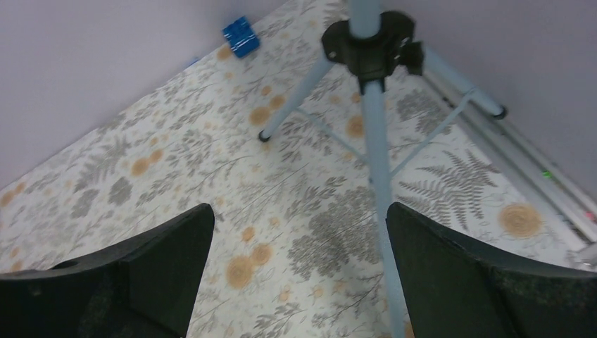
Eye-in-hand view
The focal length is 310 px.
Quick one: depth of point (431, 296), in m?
Somewhere near 0.099 m.
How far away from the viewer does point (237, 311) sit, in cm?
Roughly 41.8 cm.
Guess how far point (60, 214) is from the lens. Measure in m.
Maybe 0.616 m.
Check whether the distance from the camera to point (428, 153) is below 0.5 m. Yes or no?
yes
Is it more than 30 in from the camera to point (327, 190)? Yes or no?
no
